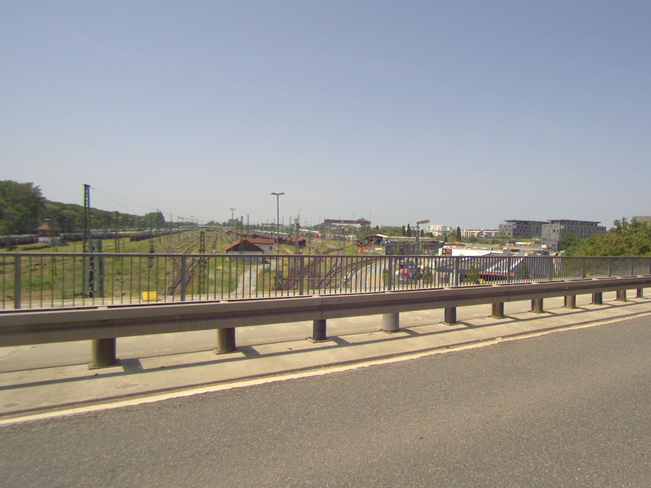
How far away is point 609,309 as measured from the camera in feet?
29.2

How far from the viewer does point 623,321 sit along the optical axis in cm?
795

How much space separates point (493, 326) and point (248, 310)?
4317 millimetres

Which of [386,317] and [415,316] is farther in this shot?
[415,316]

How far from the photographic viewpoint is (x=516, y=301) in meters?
9.39

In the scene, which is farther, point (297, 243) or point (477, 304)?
point (297, 243)

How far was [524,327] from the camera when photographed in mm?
7131

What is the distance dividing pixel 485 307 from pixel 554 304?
1972mm

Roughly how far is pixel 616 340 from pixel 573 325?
960 millimetres

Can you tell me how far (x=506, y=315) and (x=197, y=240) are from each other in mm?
36291

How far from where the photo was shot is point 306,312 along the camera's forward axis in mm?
5535

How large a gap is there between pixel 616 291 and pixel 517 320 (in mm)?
5318

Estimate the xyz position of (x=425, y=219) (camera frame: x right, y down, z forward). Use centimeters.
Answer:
(600, -144, 2436)

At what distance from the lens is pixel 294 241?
60842mm

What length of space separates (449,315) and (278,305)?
3.31 metres

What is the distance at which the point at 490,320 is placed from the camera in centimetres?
733

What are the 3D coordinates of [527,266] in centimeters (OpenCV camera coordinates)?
(658, 71, 1304)

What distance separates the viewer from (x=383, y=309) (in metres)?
6.23

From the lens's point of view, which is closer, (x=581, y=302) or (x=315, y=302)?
(x=315, y=302)

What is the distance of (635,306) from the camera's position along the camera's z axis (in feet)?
31.3

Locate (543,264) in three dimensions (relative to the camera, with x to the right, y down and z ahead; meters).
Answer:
(7.33, 0.67, 13.42)

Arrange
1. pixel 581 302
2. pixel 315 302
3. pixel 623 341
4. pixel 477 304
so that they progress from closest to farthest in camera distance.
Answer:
pixel 315 302, pixel 623 341, pixel 477 304, pixel 581 302

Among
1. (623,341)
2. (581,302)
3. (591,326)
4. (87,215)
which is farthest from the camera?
(87,215)
